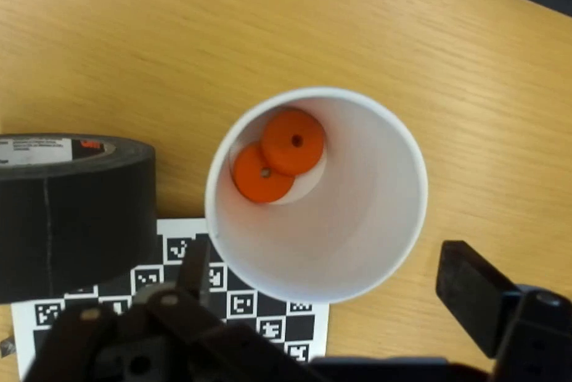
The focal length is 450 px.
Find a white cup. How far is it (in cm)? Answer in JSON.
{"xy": [368, 216], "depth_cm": 21.5}
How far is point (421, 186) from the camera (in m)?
0.18
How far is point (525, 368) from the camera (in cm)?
8.5
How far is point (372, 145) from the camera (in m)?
0.20
